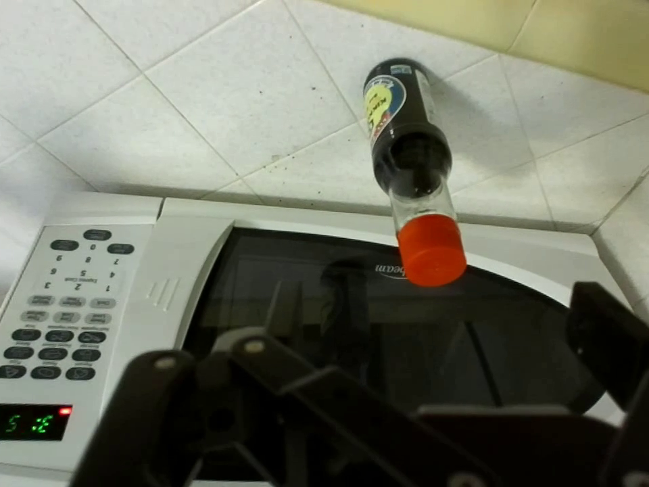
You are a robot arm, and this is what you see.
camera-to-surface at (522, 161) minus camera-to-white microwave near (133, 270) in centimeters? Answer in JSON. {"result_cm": 6.1}
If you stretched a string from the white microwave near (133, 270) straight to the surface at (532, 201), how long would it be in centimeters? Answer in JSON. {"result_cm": 34.3}
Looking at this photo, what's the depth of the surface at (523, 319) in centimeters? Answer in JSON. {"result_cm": 38.5}
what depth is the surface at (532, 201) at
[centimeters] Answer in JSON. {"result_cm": 44.9}
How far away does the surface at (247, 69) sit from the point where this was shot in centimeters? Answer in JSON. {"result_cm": 34.5}
